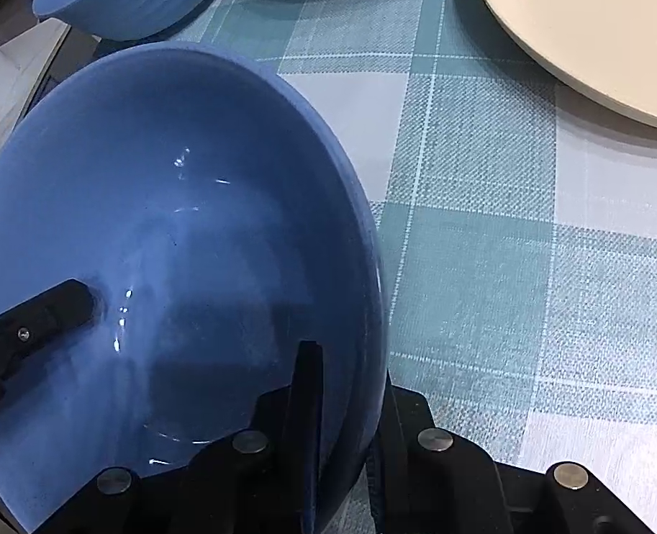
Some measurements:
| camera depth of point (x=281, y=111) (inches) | 4.9 |
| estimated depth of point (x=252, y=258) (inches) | 7.0 |
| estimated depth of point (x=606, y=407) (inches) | 5.1 |
